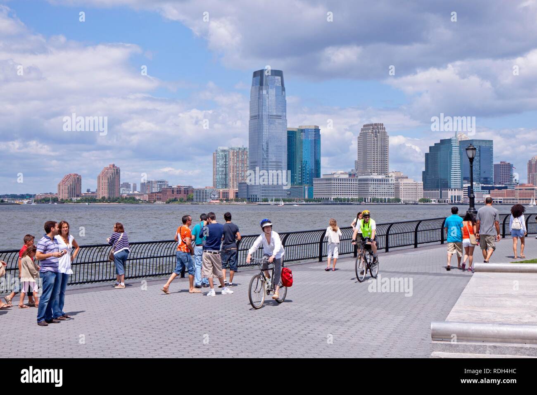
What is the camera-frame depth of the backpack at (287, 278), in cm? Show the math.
Opposite edges: (286, 267), (287, 287)
Real size across the line of sight ~ 42.8 cm
Size in the image = sqrt((287 - 286)**2 + (287 - 267)**2) = 20 px
Focal length ~ 570 px
Depth = focal length * real size / size in the image = 570 * 42.8 / 20 = 1219.8 cm
